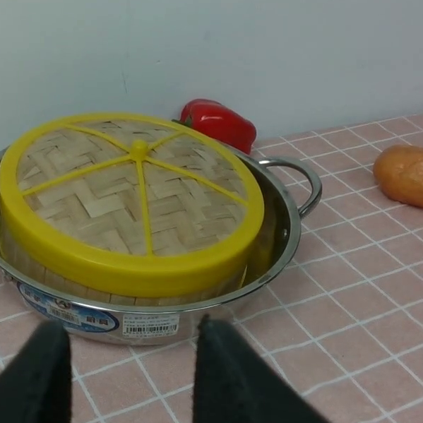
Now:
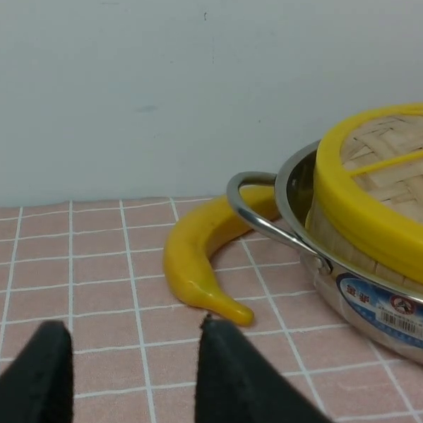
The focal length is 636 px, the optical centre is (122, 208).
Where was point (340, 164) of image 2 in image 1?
[16, 183]
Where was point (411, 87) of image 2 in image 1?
[81, 90]
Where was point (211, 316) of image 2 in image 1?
out of view
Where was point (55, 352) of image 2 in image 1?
on the gripper
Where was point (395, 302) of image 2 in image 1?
[57, 301]
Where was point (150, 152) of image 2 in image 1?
out of view
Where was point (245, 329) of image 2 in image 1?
out of view
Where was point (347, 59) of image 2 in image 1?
[26, 70]
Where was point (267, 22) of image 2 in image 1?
out of view
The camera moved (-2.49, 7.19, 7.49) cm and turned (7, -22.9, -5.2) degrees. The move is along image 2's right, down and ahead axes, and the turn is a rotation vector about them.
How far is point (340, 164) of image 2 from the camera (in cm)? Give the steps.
Same point in image 1: (16, 183)
Lens distortion: small
Corrected for the turn = (16, 183) rotated by (-7, 22.9, 5.2) degrees = (273, 264)
Disparity in y = 264 − 164 = 100 px
Pixels from centre = 264 − 208 = 56 px
Depth = (focal length × move down − pixels from centre × move ahead) ÷ disparity = (636 × 7.19 − 56 × 7.49) ÷ 100 = (4572.84 − 419.44) ÷ 100 = 4153.4 ÷ 100 = 41.5 cm
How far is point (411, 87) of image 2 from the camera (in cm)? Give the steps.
Same point in image 1: (81, 90)
Lens distortion: small
Corrected for the turn = (81, 90) rotated by (-7, 22.9, 5.2) degrees = (350, 174)
Disparity in y = 174 − 87 = 87 px
Pixels from centre = 174 − 208 = -34 px
Depth = (focal length × move down − pixels from centre × move ahead) ÷ disparity = (636 × 7.19 − (-34) × 7.49) ÷ 87 = (4572.84 − (-254.66)) ÷ 87 = 4827.5 ÷ 87 = 55.5 cm
